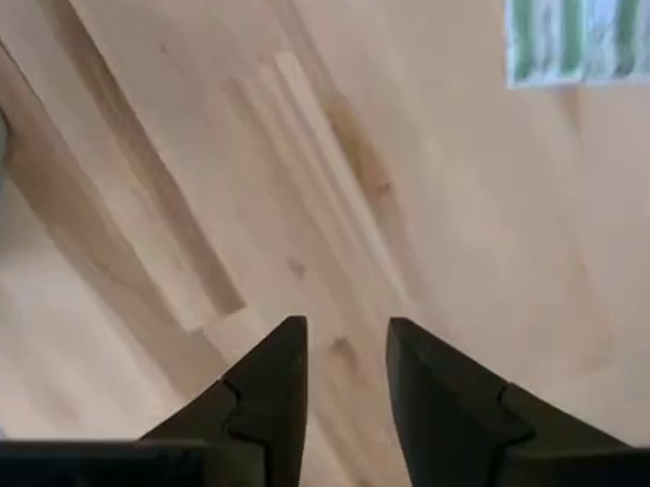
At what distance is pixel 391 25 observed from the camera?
0.237 m

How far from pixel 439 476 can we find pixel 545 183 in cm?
20.9

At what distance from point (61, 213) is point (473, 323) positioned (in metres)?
0.244

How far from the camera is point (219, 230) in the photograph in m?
0.279

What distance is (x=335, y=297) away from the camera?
0.933 feet

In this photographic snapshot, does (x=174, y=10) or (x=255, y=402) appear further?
(x=174, y=10)

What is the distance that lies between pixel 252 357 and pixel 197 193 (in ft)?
0.668

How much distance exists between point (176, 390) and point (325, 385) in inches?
3.82

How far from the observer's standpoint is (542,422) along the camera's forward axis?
0.210ft

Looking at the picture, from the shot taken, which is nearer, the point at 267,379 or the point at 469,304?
the point at 267,379

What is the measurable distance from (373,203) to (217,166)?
8.4 cm

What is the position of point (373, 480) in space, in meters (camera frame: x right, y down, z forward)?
(0.031, 0.155, 0.324)

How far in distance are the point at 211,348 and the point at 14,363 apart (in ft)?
0.463

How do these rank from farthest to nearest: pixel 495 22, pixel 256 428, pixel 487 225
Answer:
1. pixel 487 225
2. pixel 495 22
3. pixel 256 428

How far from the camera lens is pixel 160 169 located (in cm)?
27.1

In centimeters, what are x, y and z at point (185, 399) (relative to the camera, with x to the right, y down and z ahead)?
(-9.1, 10.1, 31.8)

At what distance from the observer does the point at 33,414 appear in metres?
0.336

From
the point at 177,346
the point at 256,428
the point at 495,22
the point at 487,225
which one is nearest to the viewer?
the point at 256,428

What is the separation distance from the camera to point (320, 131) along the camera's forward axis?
25.6 cm

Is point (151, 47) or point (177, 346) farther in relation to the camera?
point (177, 346)

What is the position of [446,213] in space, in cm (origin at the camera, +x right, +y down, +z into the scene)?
(6.2, -1.5, 26.3)

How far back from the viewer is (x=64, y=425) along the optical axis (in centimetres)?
33.7

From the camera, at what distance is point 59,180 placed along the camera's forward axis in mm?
279
